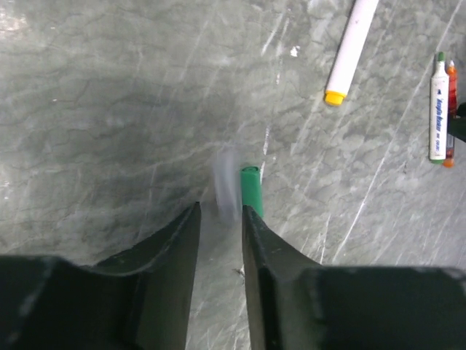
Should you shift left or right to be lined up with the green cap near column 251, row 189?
right
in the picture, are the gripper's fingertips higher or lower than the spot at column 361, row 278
higher
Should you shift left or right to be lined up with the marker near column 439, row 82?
right
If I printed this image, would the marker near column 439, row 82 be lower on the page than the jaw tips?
no
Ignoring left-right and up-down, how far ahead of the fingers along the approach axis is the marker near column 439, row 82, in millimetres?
approx. 145 millimetres
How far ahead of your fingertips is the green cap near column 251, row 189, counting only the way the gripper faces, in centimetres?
approx. 1.6 centimetres
